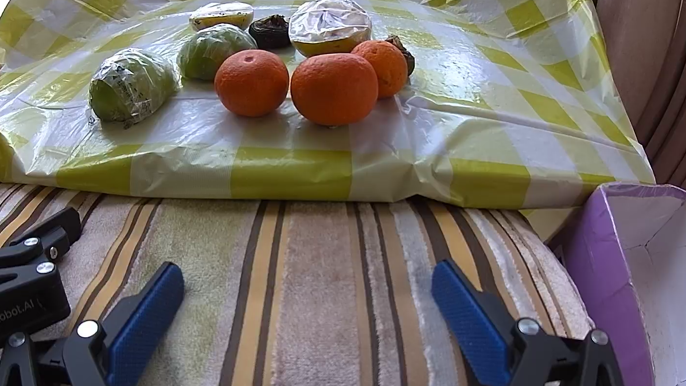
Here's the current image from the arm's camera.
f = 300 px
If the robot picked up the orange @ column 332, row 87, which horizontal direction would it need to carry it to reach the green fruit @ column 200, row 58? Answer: left
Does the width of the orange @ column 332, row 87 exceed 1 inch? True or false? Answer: true
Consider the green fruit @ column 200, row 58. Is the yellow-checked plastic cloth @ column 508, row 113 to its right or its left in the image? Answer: right
